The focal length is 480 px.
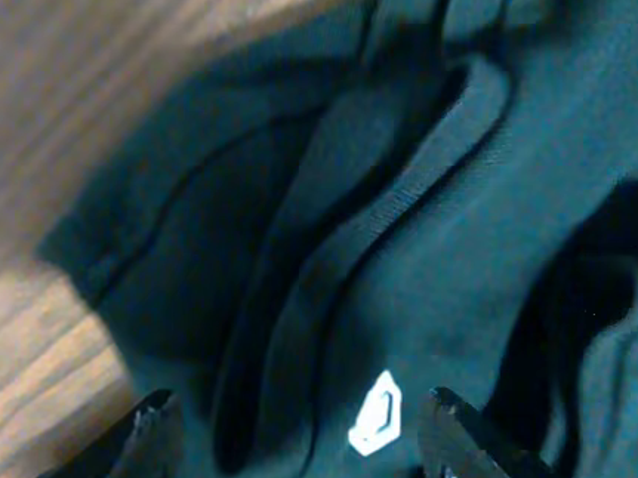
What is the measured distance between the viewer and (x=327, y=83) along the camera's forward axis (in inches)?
4.90

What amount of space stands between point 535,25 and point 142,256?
0.383ft

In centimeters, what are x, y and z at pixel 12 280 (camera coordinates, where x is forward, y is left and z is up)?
(13.1, 8.6, -1.2)

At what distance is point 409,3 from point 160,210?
0.083 meters

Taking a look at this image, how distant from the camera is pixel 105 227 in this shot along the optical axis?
0.424ft

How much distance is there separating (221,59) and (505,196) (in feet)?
0.267

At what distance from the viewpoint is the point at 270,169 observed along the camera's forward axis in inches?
5.03

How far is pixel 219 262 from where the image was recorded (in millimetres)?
132

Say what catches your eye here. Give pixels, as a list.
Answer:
- small white label (376, 418)

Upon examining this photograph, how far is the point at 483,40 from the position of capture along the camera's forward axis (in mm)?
120

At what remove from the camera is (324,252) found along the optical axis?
0.124 m

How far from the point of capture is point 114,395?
0.467 feet

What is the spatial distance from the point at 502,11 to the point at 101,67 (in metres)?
0.101

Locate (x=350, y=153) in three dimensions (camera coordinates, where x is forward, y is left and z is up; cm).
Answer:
(12.0, -0.8, 2.1)

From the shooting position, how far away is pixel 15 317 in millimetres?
134
